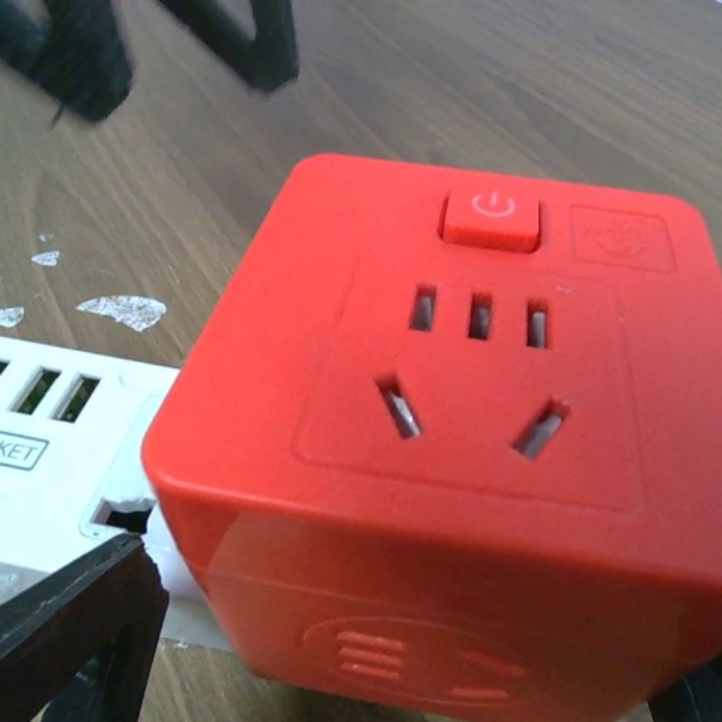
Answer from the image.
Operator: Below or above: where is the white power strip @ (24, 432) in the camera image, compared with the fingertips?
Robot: above
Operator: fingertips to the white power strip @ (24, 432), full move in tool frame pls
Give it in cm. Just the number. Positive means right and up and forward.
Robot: [-8, +1, +3]
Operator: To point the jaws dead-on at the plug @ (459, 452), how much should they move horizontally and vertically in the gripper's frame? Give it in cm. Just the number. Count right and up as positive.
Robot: [+1, +4]
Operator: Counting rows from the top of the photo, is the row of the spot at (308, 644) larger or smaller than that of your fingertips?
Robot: larger
